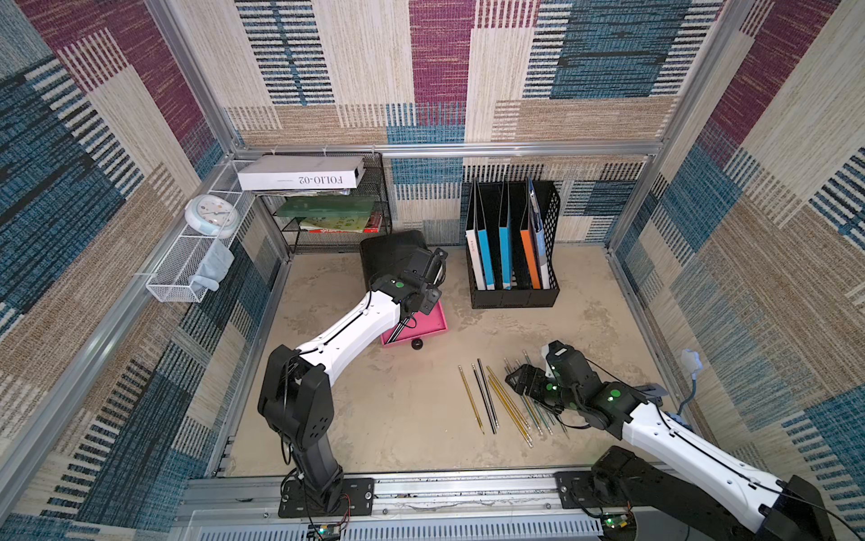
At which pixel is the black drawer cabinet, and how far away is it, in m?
(379, 263), 0.975 m
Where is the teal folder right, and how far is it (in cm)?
(505, 231), 85.3 cm
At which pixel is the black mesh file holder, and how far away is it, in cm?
(547, 192), 105.2 cm
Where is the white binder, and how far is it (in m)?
(473, 246), 0.882 m
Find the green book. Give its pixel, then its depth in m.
(355, 205), 1.045 m
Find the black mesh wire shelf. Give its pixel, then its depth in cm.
(306, 221), 101.6 cm
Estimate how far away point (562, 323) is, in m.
1.028
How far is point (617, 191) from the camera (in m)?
1.107
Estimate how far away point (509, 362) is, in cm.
95.1
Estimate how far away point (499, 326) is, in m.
1.026
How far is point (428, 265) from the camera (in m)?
0.668
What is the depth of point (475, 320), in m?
1.046
